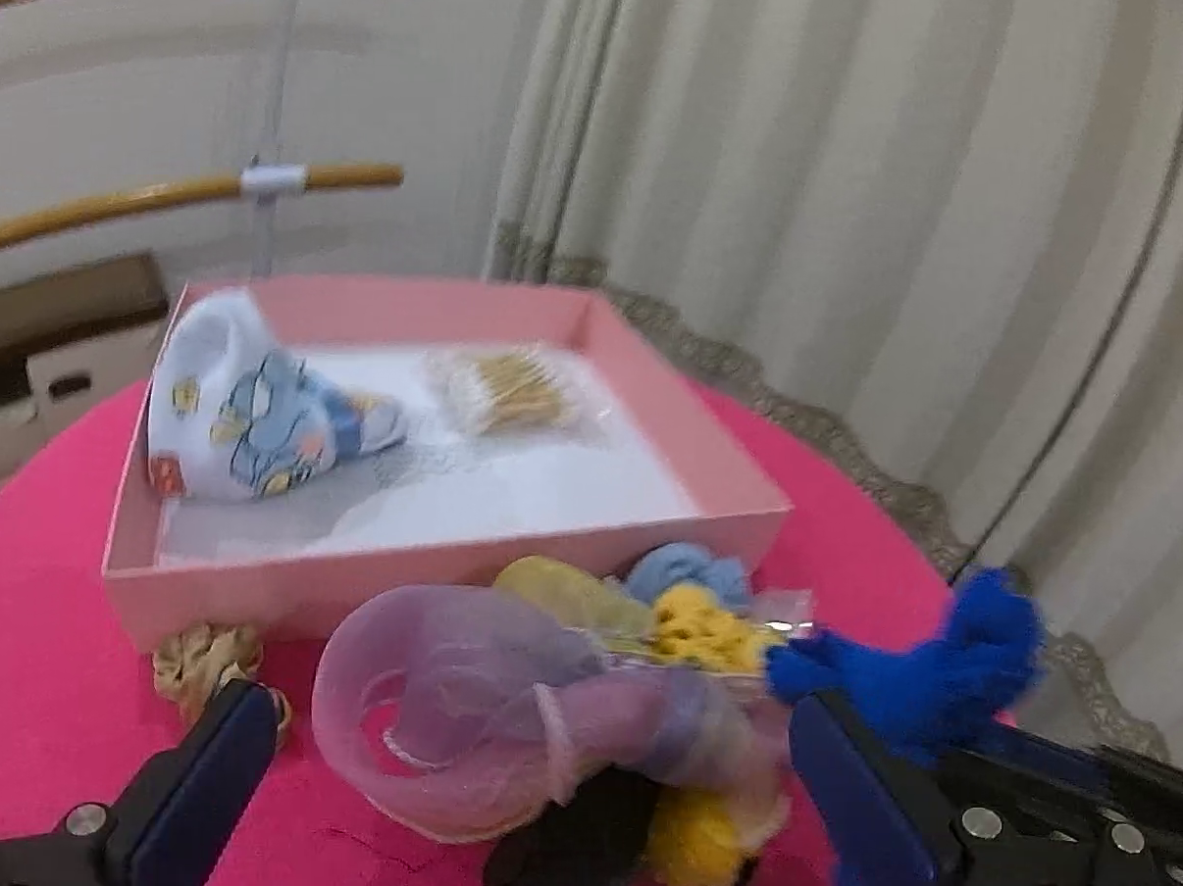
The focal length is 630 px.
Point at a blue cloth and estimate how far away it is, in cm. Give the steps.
Location: (668, 566)
Edge pixels: (633, 570), (747, 581)
Size in pixels = √((747 - 633)² + (581 - 570)²) = 115 px
True size ≈ 5.4 cm
Depth = focal length · true size / size in pixels = 630 · 5.4 / 115 = 29.6 cm
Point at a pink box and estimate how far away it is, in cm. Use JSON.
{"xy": [297, 597], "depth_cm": 23.0}
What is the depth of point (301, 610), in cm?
23.5
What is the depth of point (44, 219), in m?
0.756
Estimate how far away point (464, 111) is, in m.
1.469
